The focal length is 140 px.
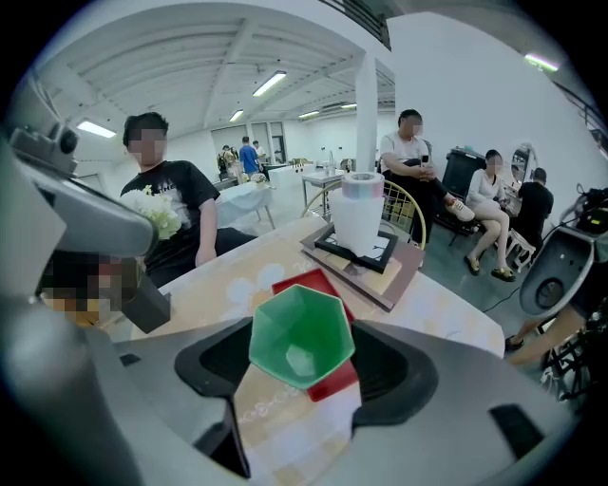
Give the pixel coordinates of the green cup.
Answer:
[299, 331]

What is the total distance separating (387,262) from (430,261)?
1.359 metres

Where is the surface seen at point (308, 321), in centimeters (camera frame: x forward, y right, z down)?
(11.4, 0.3, 6.4)

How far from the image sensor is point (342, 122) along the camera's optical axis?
3.823 metres

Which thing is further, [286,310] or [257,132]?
[257,132]

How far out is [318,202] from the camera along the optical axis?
98.53 inches

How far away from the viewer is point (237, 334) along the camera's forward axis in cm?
7.9

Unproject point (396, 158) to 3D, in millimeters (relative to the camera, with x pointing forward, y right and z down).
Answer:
(1057, 845, -804)

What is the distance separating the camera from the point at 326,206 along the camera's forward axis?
1864 mm

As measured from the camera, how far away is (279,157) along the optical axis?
4.959 metres

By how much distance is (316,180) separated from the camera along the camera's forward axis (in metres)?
1.668

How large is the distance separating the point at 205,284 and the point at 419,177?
1350mm

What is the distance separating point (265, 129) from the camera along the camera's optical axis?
4361 mm

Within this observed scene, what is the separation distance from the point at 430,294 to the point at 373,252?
13.7 centimetres

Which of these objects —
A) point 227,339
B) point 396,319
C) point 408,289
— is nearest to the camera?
point 227,339

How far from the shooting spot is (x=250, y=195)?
1.652 m

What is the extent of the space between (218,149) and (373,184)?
573.3 cm

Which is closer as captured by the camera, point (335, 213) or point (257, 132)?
point (335, 213)
